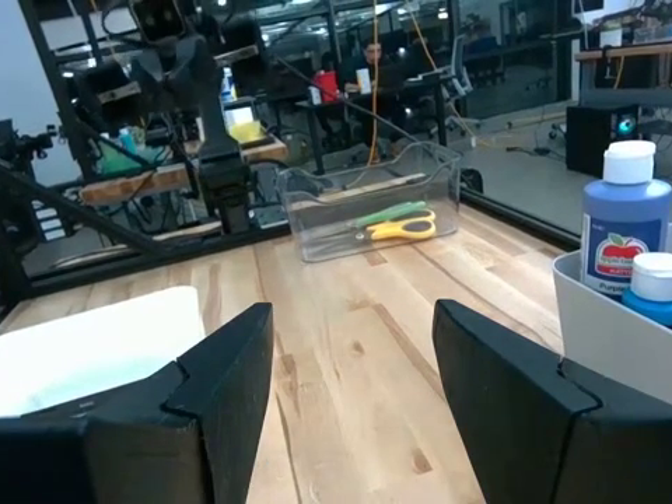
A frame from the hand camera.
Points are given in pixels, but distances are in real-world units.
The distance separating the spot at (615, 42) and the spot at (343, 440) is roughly 402 cm.
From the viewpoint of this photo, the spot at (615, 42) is 337 cm away.
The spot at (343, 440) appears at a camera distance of 35 cm.
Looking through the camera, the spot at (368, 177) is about 66 cm away.
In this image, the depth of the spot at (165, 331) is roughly 44 cm.
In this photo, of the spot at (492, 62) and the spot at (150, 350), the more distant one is the spot at (492, 62).
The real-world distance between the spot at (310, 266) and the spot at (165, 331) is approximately 25 cm.
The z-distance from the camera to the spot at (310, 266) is 64 cm.
